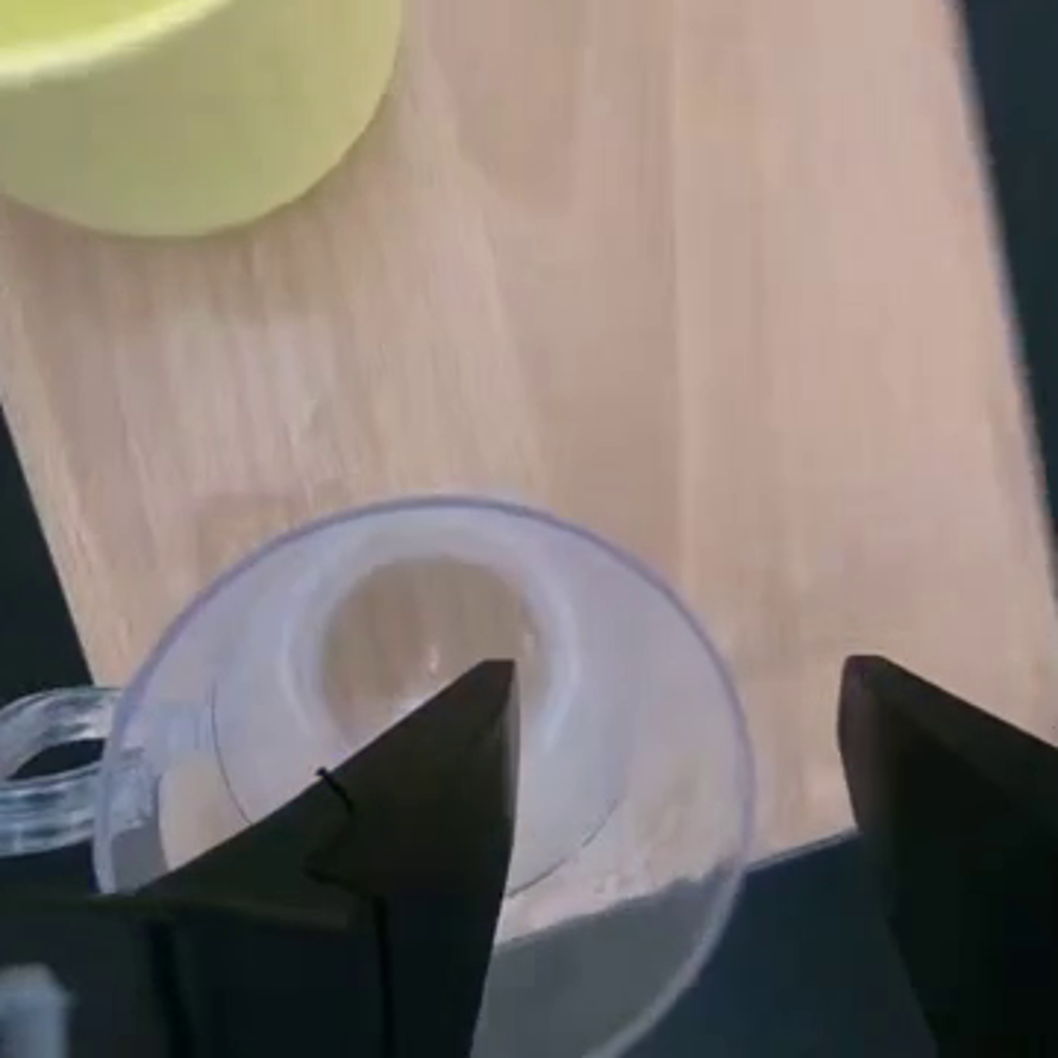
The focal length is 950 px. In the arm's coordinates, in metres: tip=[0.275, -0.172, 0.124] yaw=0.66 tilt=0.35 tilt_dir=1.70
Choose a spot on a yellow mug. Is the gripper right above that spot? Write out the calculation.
Yellow mug: pixel (154, 116)
Going straight down, the gripper lands at: (563, 597)
Offset right in the image ≈ -0.056 m
Offset up in the image ≈ 0.063 m
Image right, in the arm's axes = (cos(yaw), sin(yaw)) = (cos(0.66), sin(0.66)) = (0.790, 0.613)
Image up, in the arm's axes = (-sin(yaw), cos(yaw)) = (-0.613, 0.790)
Move = offset right × image right + offset up × image up = -0.056 × (0.790, 0.613) + 0.063 × (-0.613, 0.790) = (-0.083, 0.015) m
New position = tip + move = (0.275, -0.172) + (-0.083, 0.015) = (0.192, -0.157) m
Length of the move = √((-0.083)² + 0.015²) = 0.084 m
Lined up (within 0.02 m)? 0.084 ≥ 0.02, so no
